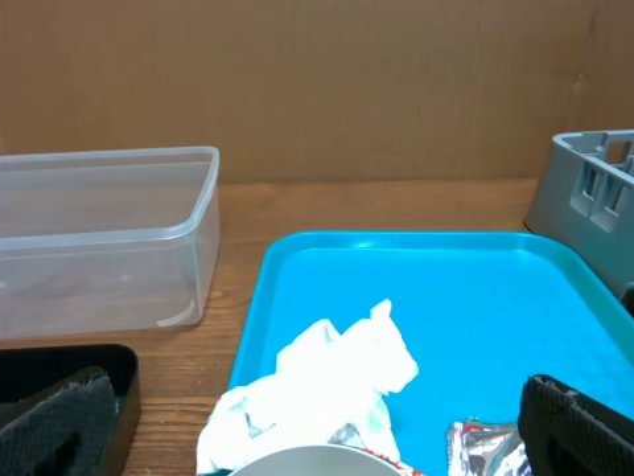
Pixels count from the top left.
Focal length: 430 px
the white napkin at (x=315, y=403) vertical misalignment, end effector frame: down 12 centimetres
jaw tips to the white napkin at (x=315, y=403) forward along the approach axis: 10 centimetres
